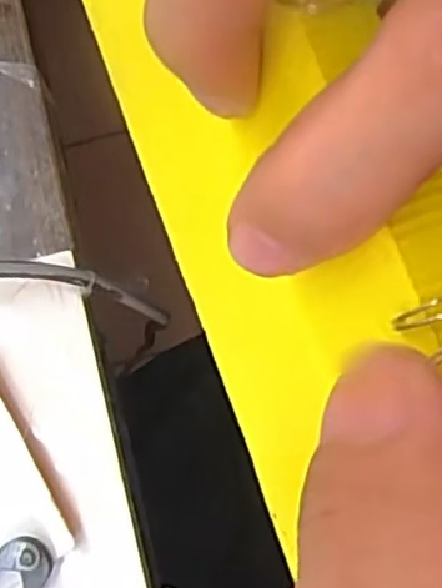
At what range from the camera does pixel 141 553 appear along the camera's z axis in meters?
0.24

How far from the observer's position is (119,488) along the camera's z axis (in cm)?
24.4

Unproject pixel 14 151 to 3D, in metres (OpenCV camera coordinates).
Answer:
(-0.076, -0.052, 0.272)

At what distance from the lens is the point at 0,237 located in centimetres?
26.3

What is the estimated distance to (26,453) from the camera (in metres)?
0.24

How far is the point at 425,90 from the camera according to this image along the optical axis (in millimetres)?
88

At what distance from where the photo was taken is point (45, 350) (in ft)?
0.83

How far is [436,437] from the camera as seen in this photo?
0.255 feet

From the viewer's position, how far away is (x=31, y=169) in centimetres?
27.1

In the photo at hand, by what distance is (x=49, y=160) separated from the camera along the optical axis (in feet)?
0.90

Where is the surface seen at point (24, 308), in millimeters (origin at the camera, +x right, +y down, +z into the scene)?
(-69, 5, 256)

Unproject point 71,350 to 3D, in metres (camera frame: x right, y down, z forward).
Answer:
(-0.052, 0.019, 0.255)
